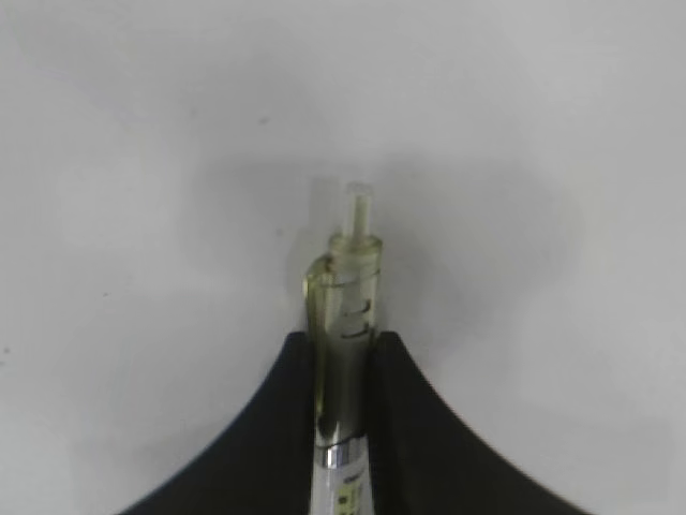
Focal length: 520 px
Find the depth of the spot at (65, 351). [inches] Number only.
4.7
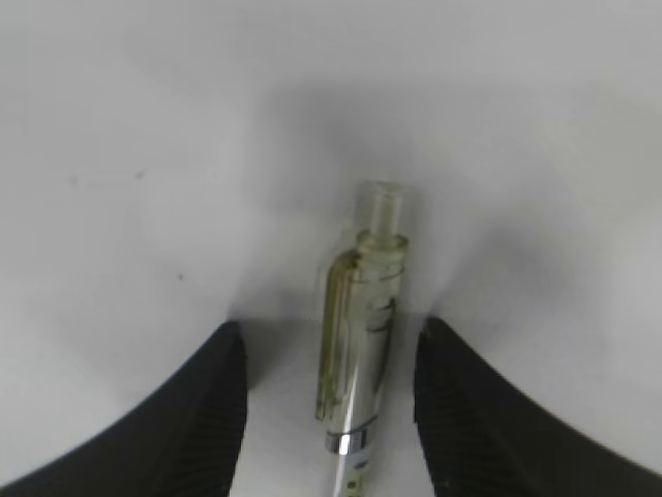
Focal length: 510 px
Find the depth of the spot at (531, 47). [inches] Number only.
3.7
